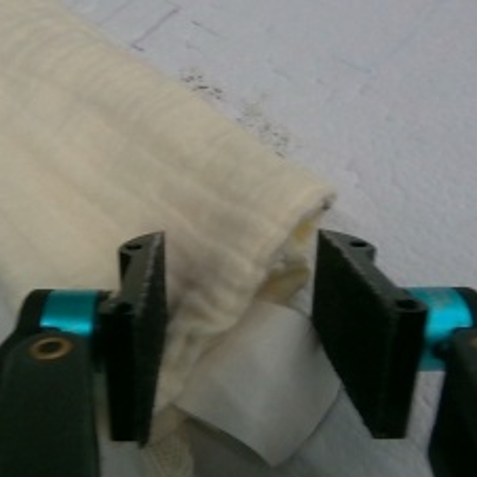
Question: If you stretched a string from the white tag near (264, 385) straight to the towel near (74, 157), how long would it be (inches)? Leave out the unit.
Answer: 3.3

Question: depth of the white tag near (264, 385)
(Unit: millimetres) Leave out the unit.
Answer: 90

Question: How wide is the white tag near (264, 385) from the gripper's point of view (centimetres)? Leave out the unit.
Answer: 2.4

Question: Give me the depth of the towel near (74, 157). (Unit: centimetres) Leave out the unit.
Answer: 13.4

